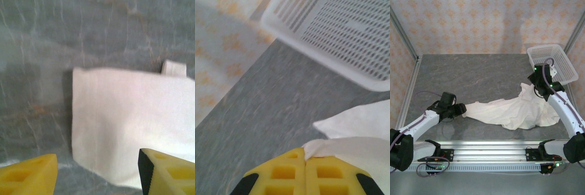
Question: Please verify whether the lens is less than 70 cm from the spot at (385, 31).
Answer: yep

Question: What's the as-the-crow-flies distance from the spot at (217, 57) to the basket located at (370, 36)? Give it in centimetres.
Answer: 39.9 cm

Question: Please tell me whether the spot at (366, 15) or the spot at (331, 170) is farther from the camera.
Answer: the spot at (366, 15)

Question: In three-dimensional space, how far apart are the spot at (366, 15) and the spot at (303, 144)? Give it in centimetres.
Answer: 32.0 cm

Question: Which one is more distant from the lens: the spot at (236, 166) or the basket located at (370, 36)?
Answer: the spot at (236, 166)

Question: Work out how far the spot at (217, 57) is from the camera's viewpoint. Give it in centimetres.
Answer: 46.2 cm

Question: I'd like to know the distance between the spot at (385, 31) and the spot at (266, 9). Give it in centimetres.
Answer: 27.1 cm

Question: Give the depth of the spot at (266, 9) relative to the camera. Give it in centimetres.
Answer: 38.2 cm

